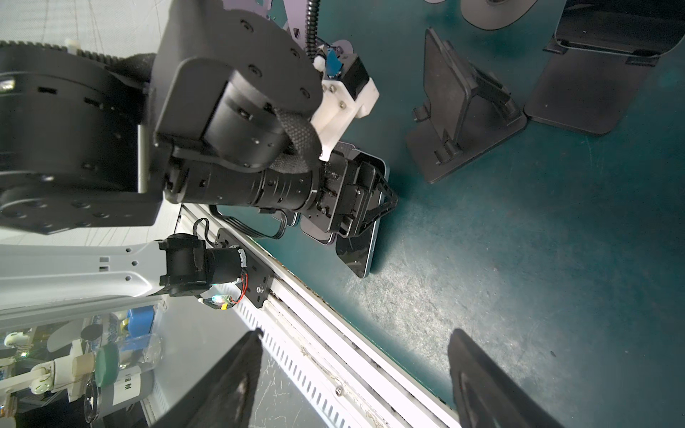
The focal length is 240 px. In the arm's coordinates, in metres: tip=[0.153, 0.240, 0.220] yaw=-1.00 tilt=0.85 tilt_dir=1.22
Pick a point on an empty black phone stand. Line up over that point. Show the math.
Empty black phone stand: pixel (463, 118)
Where the gripper would land: (460, 284)
Error right in the picture ≈ 0.031 m
Error up in the picture ≈ 0.128 m
Picture right, in the arm's axes = (cos(yaw), sin(yaw)) = (cos(-1.00), sin(-1.00)) = (0.540, -0.841)
Picture up, in the arm's axes = (-sin(yaw), cos(yaw)) = (0.841, 0.540)
Move = error right * picture right + error up * picture up = 0.031 * (0.540, -0.841) + 0.128 * (0.841, 0.540) = (0.124, 0.043) m
Goal = tip + move = (0.153, 0.240) + (0.124, 0.043) = (0.277, 0.283) m
Length of the move = sqrt(0.124^2 + 0.043^2) = 0.131 m
Lined up to begin with (within 0.02 m)? 0.131 >= 0.02, so no
